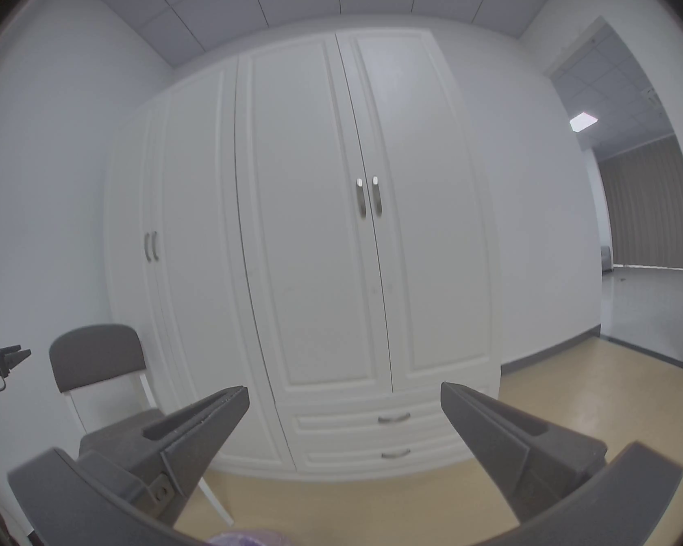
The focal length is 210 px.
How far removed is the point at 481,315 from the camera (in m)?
0.586

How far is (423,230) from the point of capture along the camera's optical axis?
58.4cm

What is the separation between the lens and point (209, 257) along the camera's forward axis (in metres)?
0.614

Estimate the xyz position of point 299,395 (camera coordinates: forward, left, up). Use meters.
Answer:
(0.619, 0.138, -0.401)

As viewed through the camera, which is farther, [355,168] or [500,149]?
[500,149]

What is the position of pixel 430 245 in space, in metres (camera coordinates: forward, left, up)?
(0.585, -0.258, 0.080)

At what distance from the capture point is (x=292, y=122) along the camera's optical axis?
1.911 ft

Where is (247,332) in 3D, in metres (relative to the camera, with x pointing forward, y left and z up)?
(0.618, 0.297, -0.186)

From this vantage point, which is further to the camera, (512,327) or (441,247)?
(512,327)

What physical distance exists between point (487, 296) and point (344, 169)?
584mm

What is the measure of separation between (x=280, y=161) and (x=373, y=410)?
33.25 inches

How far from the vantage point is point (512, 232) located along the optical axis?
1.080m

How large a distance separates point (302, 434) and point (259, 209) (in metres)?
0.774

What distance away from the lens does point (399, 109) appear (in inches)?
22.29

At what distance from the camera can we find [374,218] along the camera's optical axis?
1.930 ft

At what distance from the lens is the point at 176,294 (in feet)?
2.053

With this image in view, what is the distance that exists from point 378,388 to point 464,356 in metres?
0.297

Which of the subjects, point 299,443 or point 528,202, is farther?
point 528,202

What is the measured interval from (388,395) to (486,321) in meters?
0.395

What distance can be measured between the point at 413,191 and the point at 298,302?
0.467 m

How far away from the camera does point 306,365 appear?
0.615m
